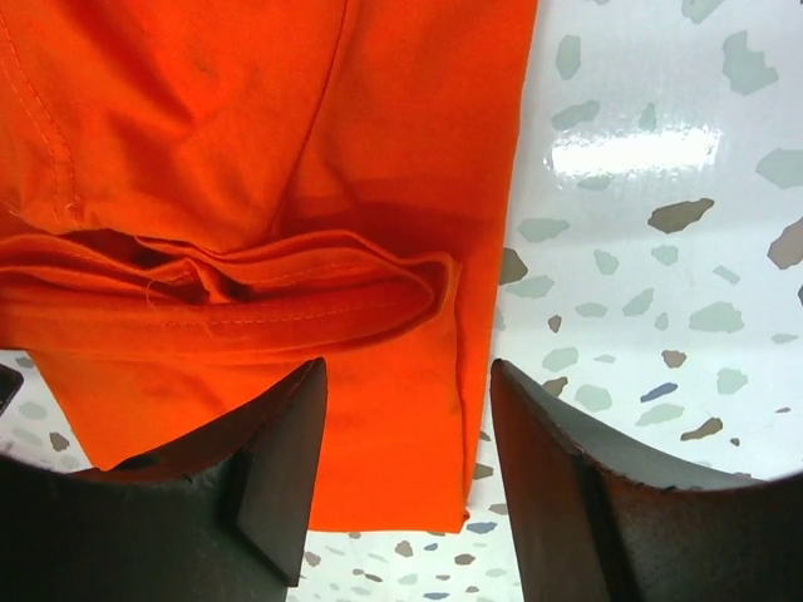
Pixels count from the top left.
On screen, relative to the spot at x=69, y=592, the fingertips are higher.
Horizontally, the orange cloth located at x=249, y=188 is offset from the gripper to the left.
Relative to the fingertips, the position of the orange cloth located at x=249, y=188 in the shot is higher.
